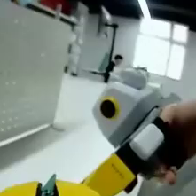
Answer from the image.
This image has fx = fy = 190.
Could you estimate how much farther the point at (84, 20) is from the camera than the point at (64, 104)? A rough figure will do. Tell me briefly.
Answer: About 3.8 m further away.
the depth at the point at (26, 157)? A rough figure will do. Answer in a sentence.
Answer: It's about 0.4 m away.
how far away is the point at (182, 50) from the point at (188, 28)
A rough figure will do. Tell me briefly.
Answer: Just about 0.7 m.
